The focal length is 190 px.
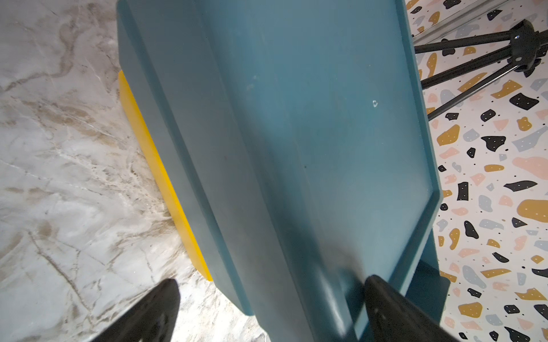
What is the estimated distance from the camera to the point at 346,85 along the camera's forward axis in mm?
98

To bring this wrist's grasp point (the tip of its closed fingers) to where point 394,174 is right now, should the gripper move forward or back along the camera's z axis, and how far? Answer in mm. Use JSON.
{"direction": "forward", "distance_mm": 34}

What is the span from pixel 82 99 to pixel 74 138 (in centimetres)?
4.0

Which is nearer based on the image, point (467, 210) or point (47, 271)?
point (47, 271)

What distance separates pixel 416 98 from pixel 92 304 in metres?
0.351

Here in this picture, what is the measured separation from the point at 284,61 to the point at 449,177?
76.8 centimetres

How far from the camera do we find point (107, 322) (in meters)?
0.196

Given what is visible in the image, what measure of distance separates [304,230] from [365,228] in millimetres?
51

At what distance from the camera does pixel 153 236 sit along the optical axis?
226 mm

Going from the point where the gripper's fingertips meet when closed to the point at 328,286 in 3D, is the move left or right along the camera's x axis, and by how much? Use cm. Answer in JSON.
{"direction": "right", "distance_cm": 2.0}

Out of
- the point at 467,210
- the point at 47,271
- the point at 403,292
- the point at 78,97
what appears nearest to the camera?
the point at 403,292

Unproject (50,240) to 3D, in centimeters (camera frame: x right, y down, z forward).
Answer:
(-20.5, 5.4, 17.7)

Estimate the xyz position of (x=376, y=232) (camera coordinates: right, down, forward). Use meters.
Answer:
(0.058, 0.028, 0.106)

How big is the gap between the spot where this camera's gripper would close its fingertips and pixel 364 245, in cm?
5.0

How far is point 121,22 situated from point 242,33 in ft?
0.302

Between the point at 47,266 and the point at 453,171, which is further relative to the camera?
the point at 453,171

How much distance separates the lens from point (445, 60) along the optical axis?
56.9cm

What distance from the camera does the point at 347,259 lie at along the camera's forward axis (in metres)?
0.085

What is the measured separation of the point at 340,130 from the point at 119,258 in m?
0.250

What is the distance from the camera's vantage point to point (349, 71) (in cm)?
10.1

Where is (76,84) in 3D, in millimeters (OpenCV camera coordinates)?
(-200, -90, 196)

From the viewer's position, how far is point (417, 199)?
0.152 m

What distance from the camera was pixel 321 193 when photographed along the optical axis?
0.257ft

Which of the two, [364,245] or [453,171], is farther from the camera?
[453,171]

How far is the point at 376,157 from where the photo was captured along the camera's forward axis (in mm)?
114

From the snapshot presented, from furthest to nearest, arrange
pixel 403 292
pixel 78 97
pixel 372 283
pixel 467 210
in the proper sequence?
pixel 467 210, pixel 78 97, pixel 403 292, pixel 372 283

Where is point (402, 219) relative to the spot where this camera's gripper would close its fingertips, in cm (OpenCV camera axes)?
(9.1, -2.4, 3.7)
